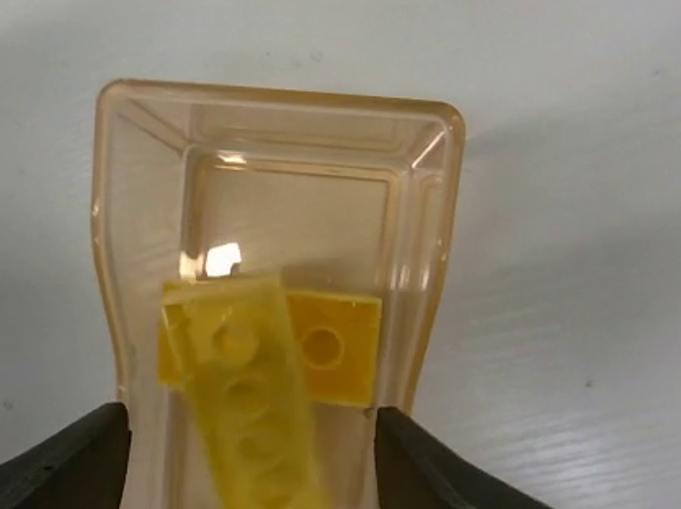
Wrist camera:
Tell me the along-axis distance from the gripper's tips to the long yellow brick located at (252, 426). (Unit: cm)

1.1 cm

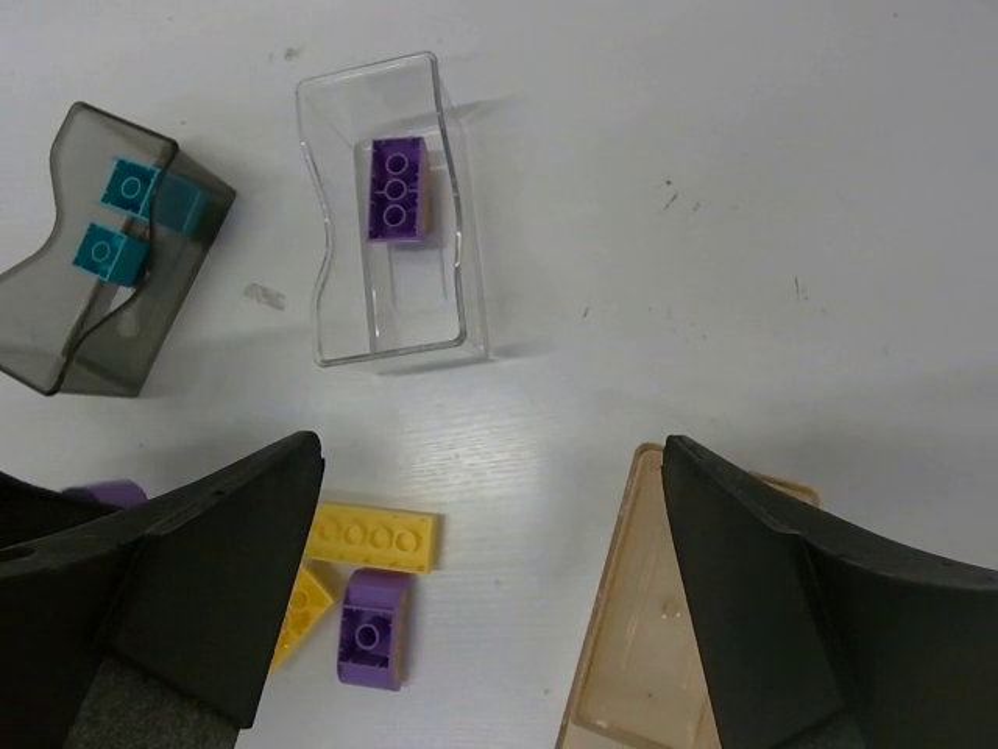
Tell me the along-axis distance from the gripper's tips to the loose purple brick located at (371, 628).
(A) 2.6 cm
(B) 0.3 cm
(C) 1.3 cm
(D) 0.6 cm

(A) 2.6 cm

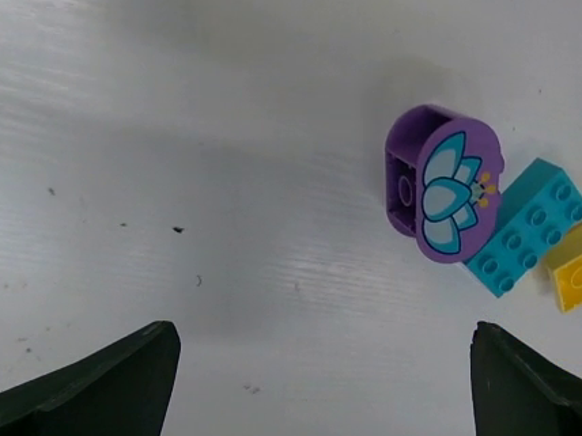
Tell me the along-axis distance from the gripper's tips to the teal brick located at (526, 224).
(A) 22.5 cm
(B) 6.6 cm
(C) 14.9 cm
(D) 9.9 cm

(D) 9.9 cm

